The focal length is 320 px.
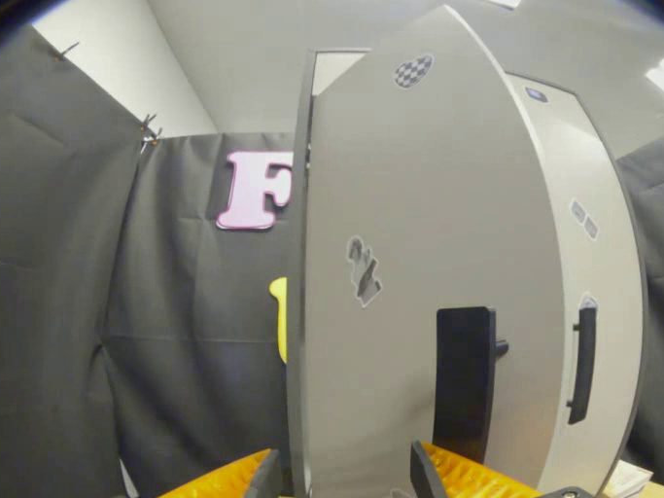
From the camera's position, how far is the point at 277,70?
211.9 centimetres

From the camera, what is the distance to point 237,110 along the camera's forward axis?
263.6cm

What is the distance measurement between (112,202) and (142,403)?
2.305ft

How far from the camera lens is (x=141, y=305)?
761 millimetres

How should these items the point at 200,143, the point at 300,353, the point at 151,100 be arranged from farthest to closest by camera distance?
the point at 151,100
the point at 200,143
the point at 300,353

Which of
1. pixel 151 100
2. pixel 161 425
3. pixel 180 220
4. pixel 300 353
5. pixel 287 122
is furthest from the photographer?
pixel 287 122

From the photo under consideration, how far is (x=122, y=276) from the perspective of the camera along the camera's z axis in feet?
2.577

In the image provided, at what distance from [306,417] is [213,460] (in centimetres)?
66.3

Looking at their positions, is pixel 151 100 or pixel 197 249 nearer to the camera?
pixel 197 249

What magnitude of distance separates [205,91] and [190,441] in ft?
9.395

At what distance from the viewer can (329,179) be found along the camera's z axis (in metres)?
0.334

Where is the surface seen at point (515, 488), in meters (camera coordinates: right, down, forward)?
(0.068, 0.095, 0.064)

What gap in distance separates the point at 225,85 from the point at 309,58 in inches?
92.90

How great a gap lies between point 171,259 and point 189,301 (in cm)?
15.9

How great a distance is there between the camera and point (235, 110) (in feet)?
8.619

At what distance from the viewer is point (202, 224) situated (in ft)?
2.971

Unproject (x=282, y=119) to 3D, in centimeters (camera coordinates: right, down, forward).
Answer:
(-48.5, -146.2, 279.5)

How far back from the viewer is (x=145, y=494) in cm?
54.3

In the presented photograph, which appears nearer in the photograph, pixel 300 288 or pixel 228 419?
pixel 300 288

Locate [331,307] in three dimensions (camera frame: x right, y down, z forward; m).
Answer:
(-0.001, 0.063, 0.288)

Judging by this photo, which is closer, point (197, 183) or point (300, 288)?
point (300, 288)

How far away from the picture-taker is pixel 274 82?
2.272 metres

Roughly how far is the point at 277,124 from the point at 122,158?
2253mm
